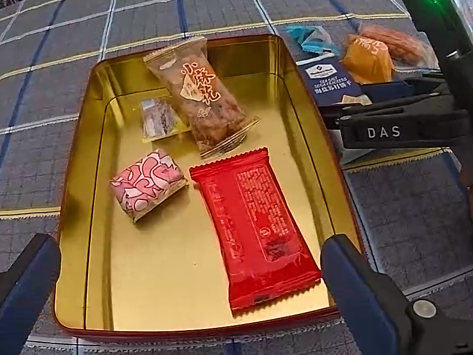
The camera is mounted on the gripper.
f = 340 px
20 mm of clearance, enough for the pink patterned sweet near (151, 180)? no
I'm wondering how far the glossy red packet near (268, 260) is from the pink patterned sweet near (151, 180). Answer in mm. Use a full sentence. The segment joining the pink patterned sweet near (151, 180) and the glossy red packet near (268, 260) has a length of 96 mm.
Tell me: the glossy red packet near (268, 260) or the pink patterned sweet near (151, 180), which is nearer the camera? Use a full sentence. Weighing the glossy red packet near (268, 260) against the pink patterned sweet near (151, 180) for camera distance, the nearer is the glossy red packet.
